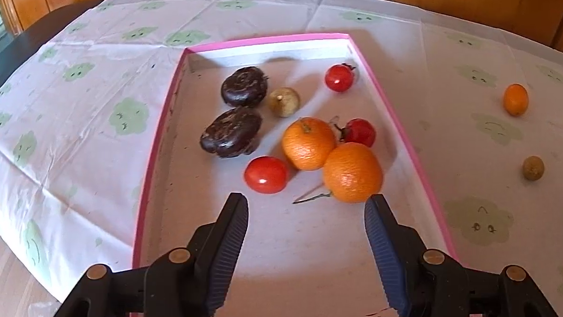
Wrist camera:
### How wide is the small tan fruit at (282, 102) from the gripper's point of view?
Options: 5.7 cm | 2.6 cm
2.6 cm

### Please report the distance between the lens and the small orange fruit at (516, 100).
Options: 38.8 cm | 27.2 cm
27.2 cm

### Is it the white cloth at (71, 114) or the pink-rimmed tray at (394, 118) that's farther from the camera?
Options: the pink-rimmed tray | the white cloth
the white cloth

